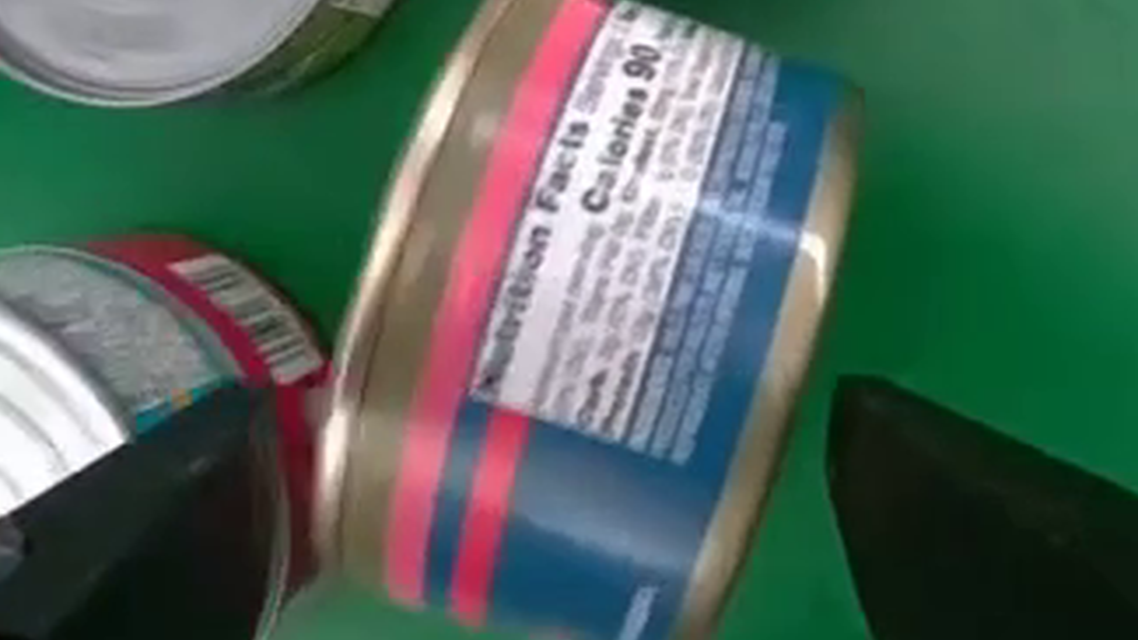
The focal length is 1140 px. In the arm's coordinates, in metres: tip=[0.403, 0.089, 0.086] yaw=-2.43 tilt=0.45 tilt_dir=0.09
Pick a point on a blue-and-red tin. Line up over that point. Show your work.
Blue-and-red tin: pixel (586, 320)
Spot straight below the gripper: (577, 421)
Error right in the image ~ 0.003 m
Error up in the image ~ 0.011 m
Image right, in the arm's axes = (cos(yaw), sin(yaw)) = (cos(-2.43), sin(-2.43)) = (-0.757, -0.653)
Image up, in the arm's axes = (-sin(yaw), cos(yaw)) = (0.653, -0.757)
Move = error right * image right + error up * image up = 0.003 * (-0.757, -0.653) + 0.011 * (0.653, -0.757) = (0.005, -0.010) m
New position = tip + move = (0.403, 0.089) + (0.005, -0.010) = (0.408, 0.079) m
Length of the move = sqrt(0.005**2 + (-0.010)**2) = 0.011 m
Lined up before the move (within 0.02 m)? 0.011 < 0.02, so yes
